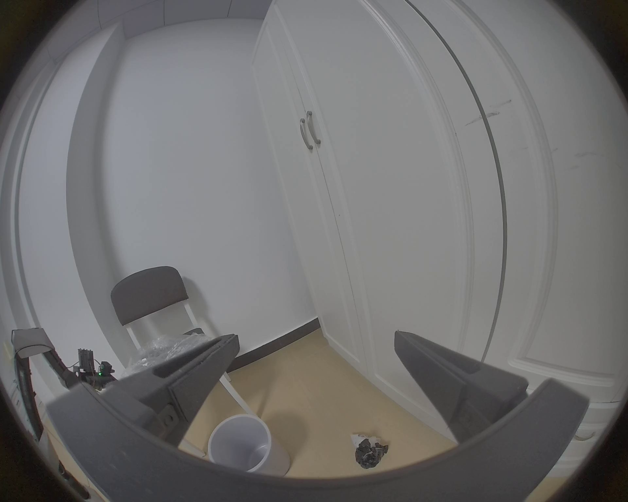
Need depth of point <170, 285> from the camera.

26.2in

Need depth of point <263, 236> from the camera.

38.7in

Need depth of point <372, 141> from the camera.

11.4in

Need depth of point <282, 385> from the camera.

30.2in

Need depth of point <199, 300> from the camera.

32.9in

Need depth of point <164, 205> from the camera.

27.9in

